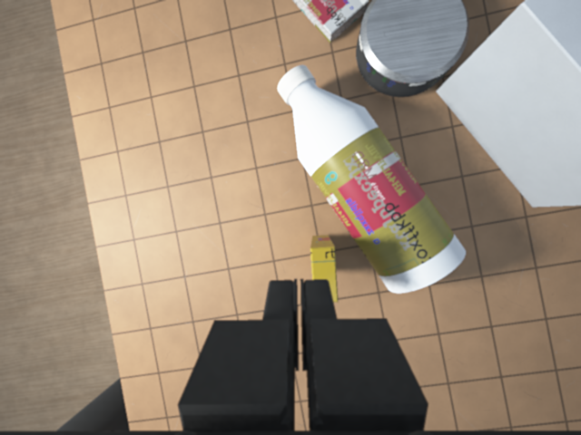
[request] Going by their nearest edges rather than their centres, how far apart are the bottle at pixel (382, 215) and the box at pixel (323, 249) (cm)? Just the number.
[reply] 1.6
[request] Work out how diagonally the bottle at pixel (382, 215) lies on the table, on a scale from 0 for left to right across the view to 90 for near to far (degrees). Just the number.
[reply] 56
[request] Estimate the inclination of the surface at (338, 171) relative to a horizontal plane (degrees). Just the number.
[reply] 31
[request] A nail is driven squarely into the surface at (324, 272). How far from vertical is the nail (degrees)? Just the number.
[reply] 0
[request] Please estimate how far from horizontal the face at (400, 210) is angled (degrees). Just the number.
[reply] 5
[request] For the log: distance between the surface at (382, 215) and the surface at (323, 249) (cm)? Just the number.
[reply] 5.6
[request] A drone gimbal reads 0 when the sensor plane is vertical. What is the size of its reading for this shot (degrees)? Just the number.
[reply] 84
